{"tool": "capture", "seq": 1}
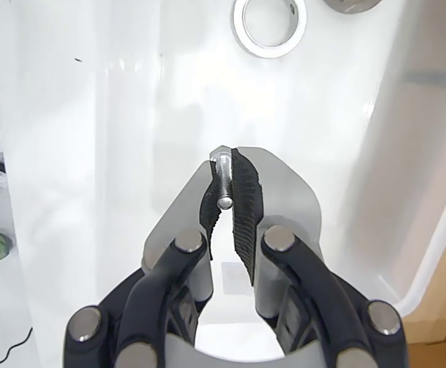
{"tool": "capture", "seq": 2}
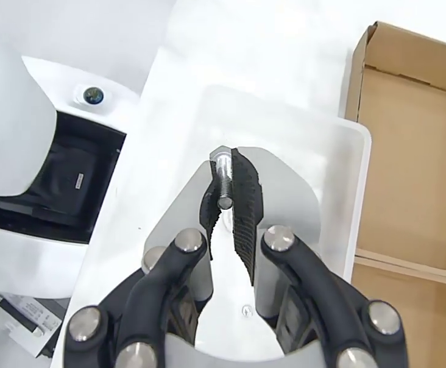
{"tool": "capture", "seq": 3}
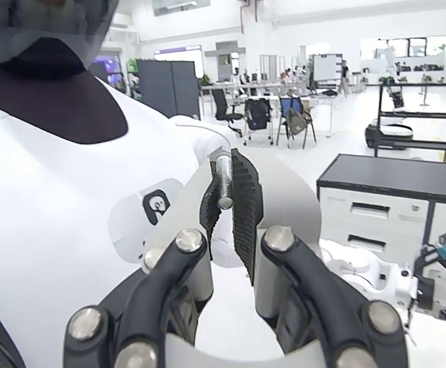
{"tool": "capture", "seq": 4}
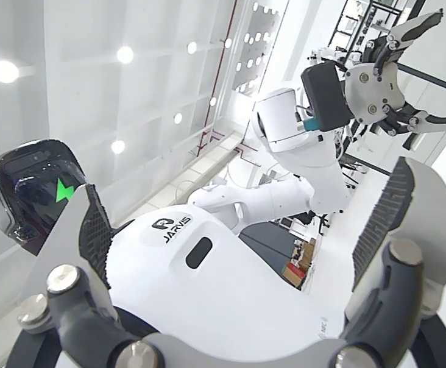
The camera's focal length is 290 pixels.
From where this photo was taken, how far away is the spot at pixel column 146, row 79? 5.461 m or so.
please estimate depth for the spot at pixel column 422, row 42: Somewhere near 0.822 m.
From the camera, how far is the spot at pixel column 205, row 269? About 0.459 m from the camera.
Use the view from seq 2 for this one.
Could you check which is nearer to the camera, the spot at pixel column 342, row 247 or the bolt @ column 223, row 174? The bolt @ column 223, row 174 is closest.
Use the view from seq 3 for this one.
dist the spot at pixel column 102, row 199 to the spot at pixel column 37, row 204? Approximately 0.046 m.
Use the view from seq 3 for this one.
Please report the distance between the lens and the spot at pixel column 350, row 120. Around 5.146 m.
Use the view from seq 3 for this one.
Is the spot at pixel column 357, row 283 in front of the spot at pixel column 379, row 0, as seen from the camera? Yes
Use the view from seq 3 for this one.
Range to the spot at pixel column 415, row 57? Depth: 5.996 m.
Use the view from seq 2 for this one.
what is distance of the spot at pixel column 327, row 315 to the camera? The spot at pixel column 327, row 315 sits about 0.067 m away.
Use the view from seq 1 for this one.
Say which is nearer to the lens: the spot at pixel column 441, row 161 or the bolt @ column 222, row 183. Going with the bolt @ column 222, row 183.
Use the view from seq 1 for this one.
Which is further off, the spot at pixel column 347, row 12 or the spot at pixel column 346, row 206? The spot at pixel column 346, row 206.
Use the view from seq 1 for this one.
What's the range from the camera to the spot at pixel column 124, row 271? I'd say 0.273 m.
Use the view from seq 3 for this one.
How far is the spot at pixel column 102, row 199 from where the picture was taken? 0.260 m.
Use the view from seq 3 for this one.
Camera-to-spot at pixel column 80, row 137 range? 0.272 m.
